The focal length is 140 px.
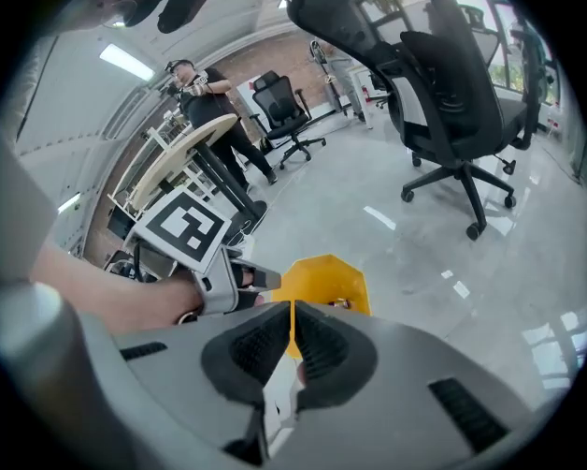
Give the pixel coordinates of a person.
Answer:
[203,84]

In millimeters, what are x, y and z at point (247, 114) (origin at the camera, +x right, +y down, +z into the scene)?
(-1061, -2783, 2587)

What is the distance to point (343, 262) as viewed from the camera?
1.020 ft

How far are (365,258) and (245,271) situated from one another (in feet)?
1.818

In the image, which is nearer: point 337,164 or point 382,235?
point 382,235

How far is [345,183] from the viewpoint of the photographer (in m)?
0.951

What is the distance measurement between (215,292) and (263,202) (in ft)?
4.306

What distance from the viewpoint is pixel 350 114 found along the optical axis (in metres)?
2.294

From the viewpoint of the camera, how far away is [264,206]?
4.149 feet

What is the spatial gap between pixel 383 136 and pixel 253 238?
1.625 metres

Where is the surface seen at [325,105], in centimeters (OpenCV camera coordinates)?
(86.7, -342.3, 290.7)

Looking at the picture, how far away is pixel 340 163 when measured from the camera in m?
1.167

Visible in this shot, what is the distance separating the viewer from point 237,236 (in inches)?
46.24

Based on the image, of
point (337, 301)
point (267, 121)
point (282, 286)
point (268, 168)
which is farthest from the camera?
point (267, 121)

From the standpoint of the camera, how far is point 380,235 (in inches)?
23.39

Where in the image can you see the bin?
[328, 276]

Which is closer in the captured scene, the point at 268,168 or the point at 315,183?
the point at 315,183

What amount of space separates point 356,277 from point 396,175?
836 mm

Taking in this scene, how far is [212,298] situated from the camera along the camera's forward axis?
0.337 ft
